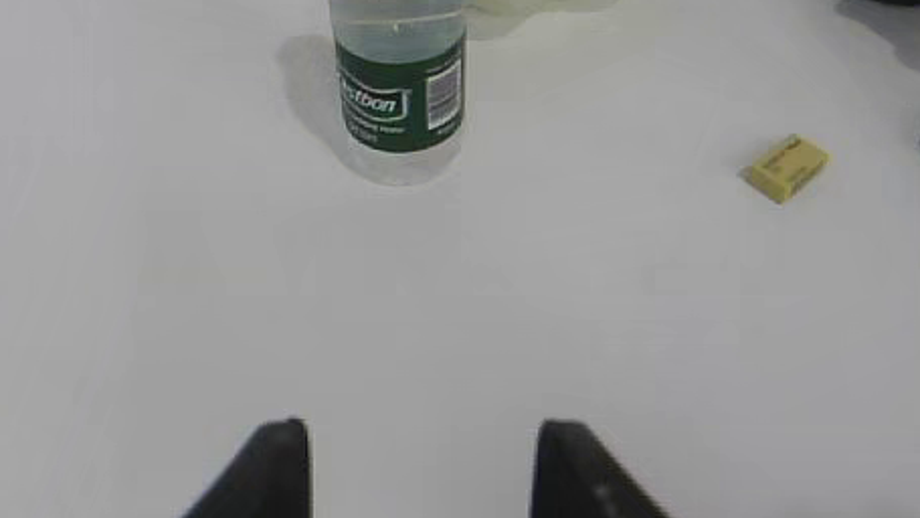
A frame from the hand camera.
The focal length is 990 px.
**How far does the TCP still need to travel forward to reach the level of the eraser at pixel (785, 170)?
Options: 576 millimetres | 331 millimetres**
331 millimetres

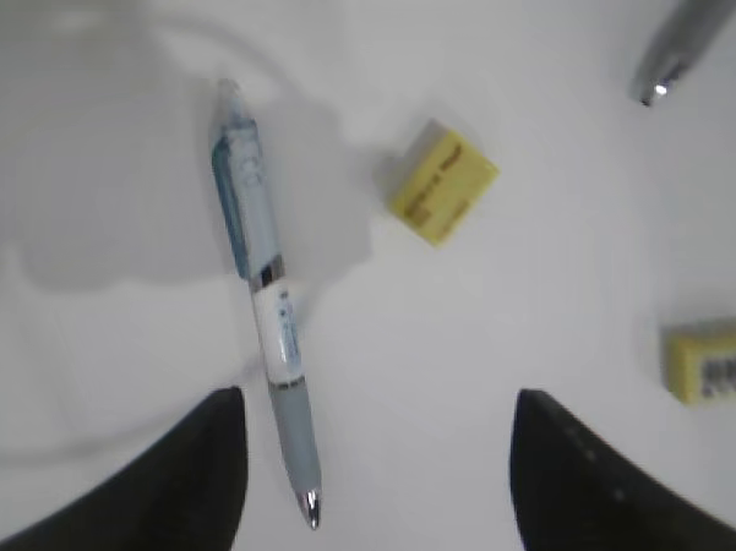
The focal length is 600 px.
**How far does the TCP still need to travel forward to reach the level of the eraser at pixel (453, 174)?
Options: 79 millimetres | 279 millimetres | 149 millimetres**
79 millimetres

